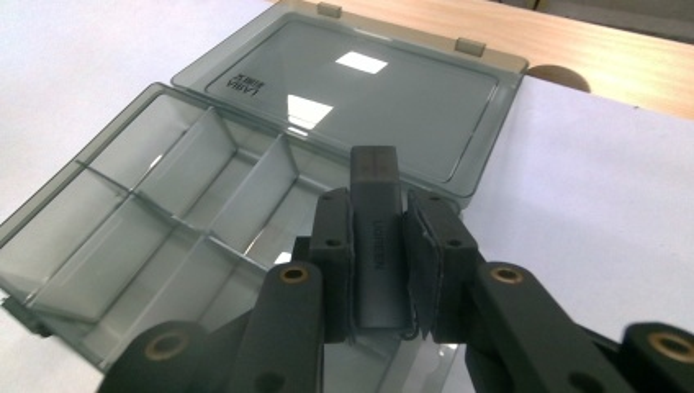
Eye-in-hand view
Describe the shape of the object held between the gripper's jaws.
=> It is a long, narrow rectangular block.
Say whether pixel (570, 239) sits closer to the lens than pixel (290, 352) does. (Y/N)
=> N
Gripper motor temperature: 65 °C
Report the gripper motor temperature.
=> The gripper motor temperature is 65 °C.
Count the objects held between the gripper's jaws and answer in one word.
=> One
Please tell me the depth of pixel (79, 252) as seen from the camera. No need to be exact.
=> Depth: 0.16m.
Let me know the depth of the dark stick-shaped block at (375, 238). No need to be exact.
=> About 0.10m from the camera.
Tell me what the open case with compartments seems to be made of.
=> It seems to be made of translucent plastic.
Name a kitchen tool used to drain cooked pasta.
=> A colander
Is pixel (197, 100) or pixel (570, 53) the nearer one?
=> Should be pixel (197, 100).
